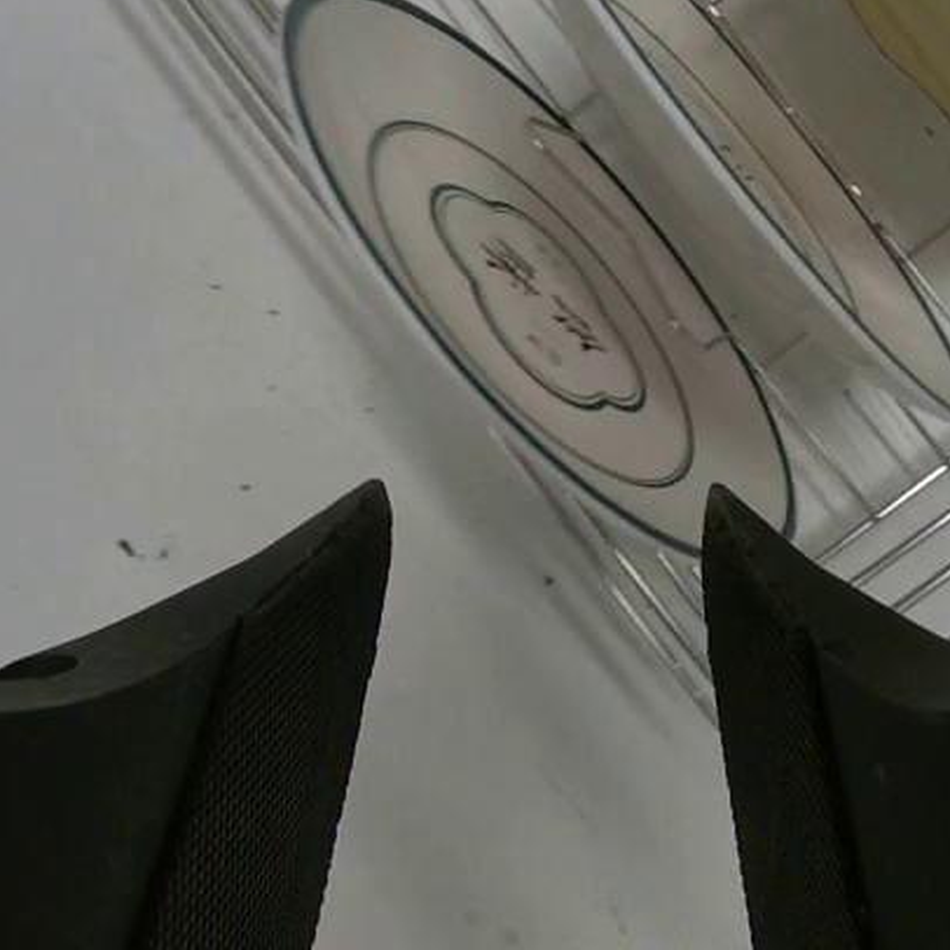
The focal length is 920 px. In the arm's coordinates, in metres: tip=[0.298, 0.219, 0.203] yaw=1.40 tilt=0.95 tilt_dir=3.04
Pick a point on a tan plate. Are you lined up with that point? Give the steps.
Tan plate: at (944, 5)
Going straight down, the gripper lands at: (571, 493)
Gap right in the image ≈ 0.079 m
Gap up in the image ≈ 0.106 m
Image right, in the arm's axes = (cos(yaw), sin(yaw)) = (cos(1.40), sin(1.40)) = (0.170, 0.985)
Image up, in the arm's axes = (-sin(yaw), cos(yaw)) = (-0.985, 0.170)
Move = gap right × image right + gap up × image up = 0.079 × (0.170, 0.985) + 0.106 × (-0.985, 0.170) = (-0.091, 0.096) m
New position = tip + move = (0.298, 0.219) + (-0.091, 0.096) = (0.207, 0.315) m
Length of the move = √((-0.091)² + 0.096²) = 0.132 m
Lined up (within 0.02 m)? 0.132 ≥ 0.02, so no
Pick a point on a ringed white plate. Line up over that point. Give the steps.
Ringed white plate: at (534, 274)
Going straight down, the gripper lands at: (571, 493)
Gap right in the image ≈ -0.016 m
Gap up in the image ≈ 0.057 m
Image right, in the arm's axes = (cos(yaw), sin(yaw)) = (cos(1.40), sin(1.40)) = (0.170, 0.985)
Image up, in the arm's axes = (-sin(yaw), cos(yaw)) = (-0.985, 0.170)
Move = gap right × image right + gap up × image up = -0.016 × (0.170, 0.985) + 0.057 × (-0.985, 0.170) = (-0.059, -0.006) m
New position = tip + move = (0.298, 0.219) + (-0.059, -0.006) = (0.239, 0.213) m
Length of the move = √((-0.059)² + (-0.006)²) = 0.059 m
Already lined up (within 0.02 m)? 0.059 ≥ 0.02, so no
